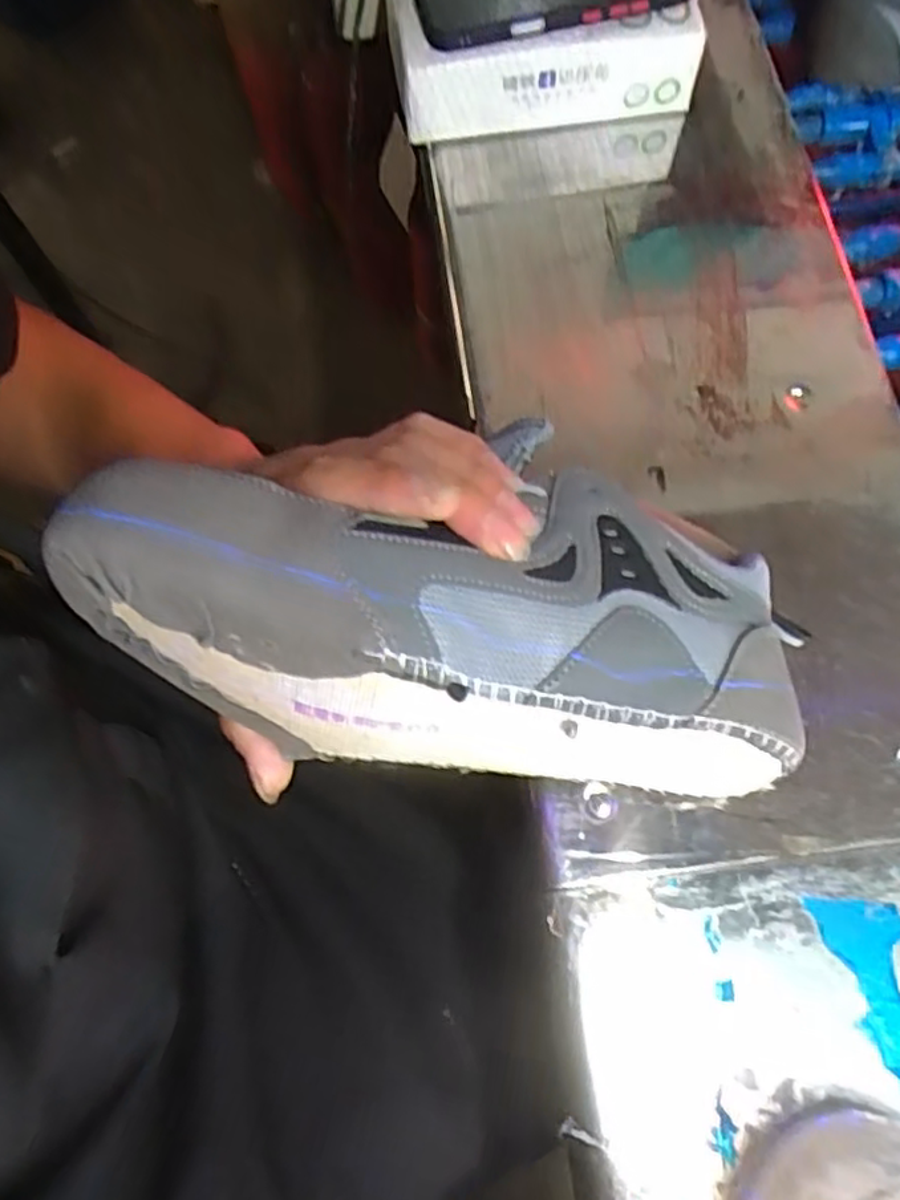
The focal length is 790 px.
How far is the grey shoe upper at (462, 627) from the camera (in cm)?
29.6
